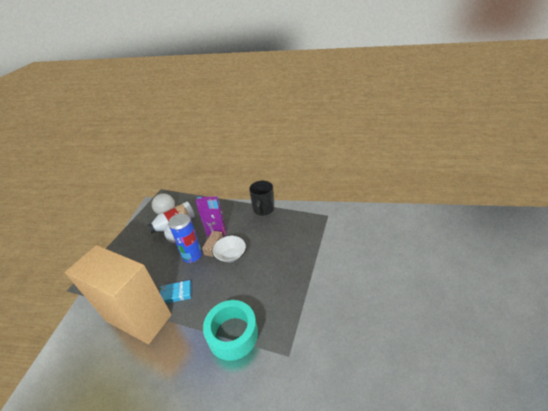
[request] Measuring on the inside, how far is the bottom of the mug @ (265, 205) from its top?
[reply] 7.3 cm
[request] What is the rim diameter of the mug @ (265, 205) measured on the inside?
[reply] 6.8 cm
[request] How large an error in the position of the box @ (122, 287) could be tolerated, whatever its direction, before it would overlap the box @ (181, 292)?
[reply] 1.1 cm
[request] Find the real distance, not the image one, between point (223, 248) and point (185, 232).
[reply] 12.7 cm
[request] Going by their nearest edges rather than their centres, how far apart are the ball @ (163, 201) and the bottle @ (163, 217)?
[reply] 1.0 cm
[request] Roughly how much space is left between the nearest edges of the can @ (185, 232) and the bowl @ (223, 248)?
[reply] 3.6 cm
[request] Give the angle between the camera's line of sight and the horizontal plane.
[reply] 41 deg
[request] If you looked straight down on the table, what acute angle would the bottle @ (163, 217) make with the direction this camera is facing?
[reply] 58 deg
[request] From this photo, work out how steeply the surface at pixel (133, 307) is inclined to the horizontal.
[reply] 90 deg
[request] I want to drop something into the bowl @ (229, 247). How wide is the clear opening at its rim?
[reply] 8.1 cm
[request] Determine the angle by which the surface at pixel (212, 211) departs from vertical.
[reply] 0 deg
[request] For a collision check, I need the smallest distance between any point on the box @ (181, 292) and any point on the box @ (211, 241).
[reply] 9.0 cm
